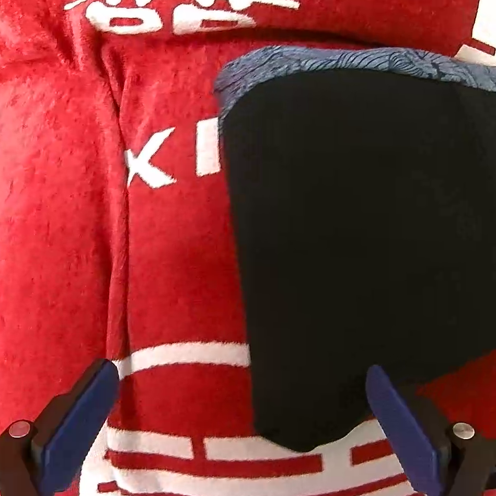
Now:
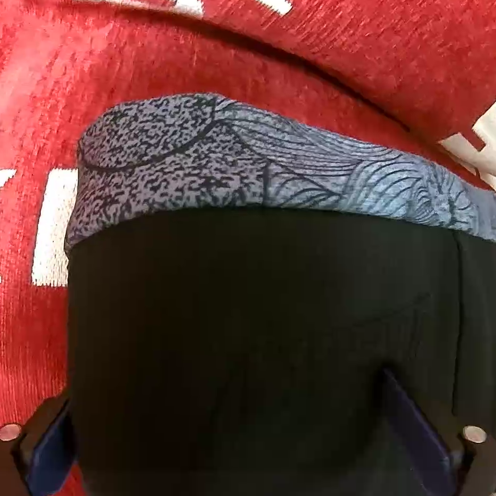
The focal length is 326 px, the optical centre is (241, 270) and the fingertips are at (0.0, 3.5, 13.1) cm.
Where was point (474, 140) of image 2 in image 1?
[483, 47]
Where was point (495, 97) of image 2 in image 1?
[475, 7]
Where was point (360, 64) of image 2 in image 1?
[358, 21]
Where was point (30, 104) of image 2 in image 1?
[172, 96]
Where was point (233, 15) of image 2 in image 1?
[272, 19]
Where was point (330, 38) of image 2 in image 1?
[331, 12]
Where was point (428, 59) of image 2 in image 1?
[400, 1]
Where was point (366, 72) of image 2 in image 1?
[365, 26]
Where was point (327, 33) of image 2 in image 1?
[328, 10]
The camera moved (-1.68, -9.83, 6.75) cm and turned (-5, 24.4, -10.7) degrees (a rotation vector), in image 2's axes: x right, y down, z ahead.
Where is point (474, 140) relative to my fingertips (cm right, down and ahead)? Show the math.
Same point in image 1: (483, 47)
Lens distortion: too large to triangulate
Estimated depth ≈ 21.2 cm
Right of the camera ≈ 20.3 cm
Down from the camera ≈ -11.2 cm
From the fingertips = (right, down, depth) - fingertips = (20.3, -11.2, 21.2) - (0.0, 3.5, 13.1) = (20.3, -14.7, 8.1) cm
If I closed now, would that point be between the fingertips? no
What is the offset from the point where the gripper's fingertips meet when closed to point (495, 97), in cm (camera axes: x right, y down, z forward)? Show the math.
Same point in image 1: (475, 7)
Lens distortion: too large to triangulate
Estimated depth ≈ 16.8 cm
Right of the camera ≈ 19.9 cm
Down from the camera ≈ -13.5 cm
From the fingertips = (right, down, depth) - fingertips = (19.9, -13.5, 16.8) - (0.0, 3.5, 13.1) = (19.9, -17.0, 3.7) cm
If I closed now, would that point be between the fingertips? no
